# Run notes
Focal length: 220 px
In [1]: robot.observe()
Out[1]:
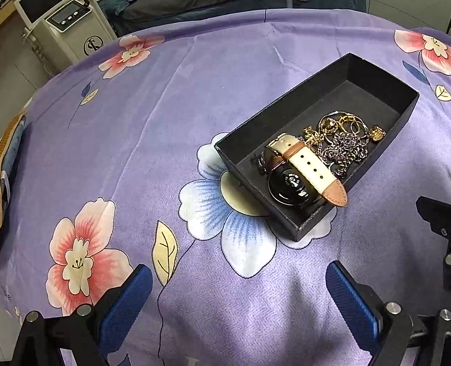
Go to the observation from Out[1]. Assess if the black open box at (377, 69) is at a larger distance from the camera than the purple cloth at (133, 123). No.
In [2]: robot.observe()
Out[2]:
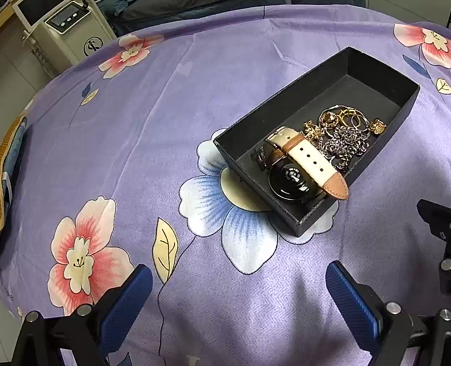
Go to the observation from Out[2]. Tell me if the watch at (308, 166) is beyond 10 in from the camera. No.
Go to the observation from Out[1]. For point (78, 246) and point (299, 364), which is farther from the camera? Point (78, 246).
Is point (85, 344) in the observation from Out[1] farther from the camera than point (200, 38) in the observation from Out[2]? No.
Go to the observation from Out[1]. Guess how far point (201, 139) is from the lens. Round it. 9 in.
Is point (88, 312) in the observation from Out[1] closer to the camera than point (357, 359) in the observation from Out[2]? Yes.
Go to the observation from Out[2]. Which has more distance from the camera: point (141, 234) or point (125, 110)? Point (125, 110).
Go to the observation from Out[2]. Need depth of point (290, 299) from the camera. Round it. 5 in.
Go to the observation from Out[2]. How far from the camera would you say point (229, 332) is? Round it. 5 in.
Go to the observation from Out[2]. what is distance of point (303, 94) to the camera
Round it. 8 in.
